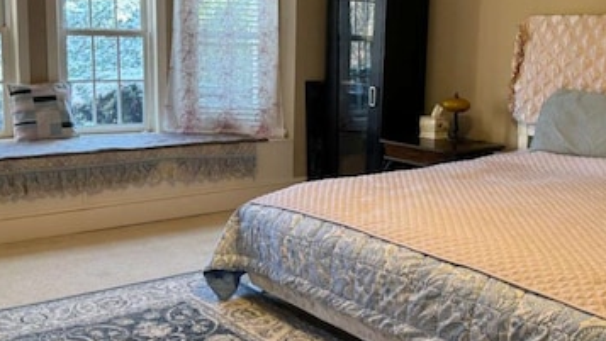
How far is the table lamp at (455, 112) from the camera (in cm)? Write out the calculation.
Endpoints: (448, 97), (459, 140)
Physical size ≈ 29.3 cm
Size in pixels = √((459 − 448)² + (140 − 97)²) = 44 px
Focal length ≈ 740 px
Distance from the camera = focal length × physical size / size in pixels = 740 × 29.3 / 44 = 492.8 cm
